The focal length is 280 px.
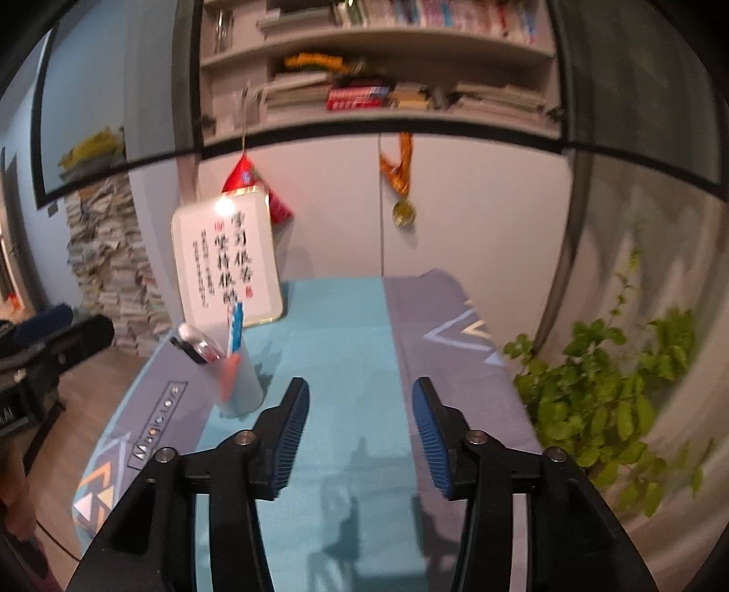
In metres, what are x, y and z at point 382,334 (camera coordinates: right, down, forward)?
(0.032, 0.037, 0.445)

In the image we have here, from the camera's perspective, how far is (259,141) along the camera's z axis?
24.08 inches

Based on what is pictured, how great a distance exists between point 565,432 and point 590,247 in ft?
1.867

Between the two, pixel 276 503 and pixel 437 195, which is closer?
pixel 276 503

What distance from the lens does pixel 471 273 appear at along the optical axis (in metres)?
0.755

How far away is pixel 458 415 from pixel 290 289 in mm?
539

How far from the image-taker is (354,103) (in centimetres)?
55.0

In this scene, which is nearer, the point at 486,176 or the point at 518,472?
the point at 518,472

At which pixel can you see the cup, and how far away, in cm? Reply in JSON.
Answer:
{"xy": [242, 382], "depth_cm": 29.7}

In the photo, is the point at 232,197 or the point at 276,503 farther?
the point at 232,197

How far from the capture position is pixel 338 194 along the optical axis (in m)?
0.666

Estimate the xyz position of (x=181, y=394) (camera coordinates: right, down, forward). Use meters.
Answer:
(-0.265, 0.123, 0.338)

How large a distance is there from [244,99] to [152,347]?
1.183 metres

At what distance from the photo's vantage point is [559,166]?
21.53 inches

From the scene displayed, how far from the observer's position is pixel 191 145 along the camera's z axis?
0.586 m

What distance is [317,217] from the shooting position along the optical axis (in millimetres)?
705

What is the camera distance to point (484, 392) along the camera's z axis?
1.084ft

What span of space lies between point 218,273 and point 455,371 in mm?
421
